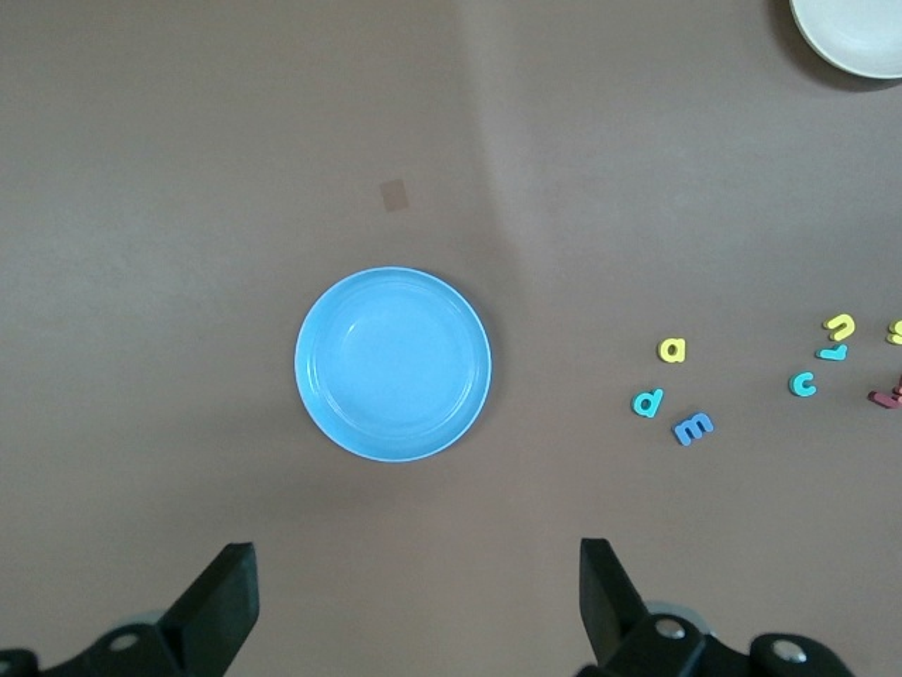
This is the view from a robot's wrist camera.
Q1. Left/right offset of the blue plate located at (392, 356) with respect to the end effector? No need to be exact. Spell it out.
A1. left six centimetres

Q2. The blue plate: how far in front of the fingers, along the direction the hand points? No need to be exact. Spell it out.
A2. forty-one centimetres

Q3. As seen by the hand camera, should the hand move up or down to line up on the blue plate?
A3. up

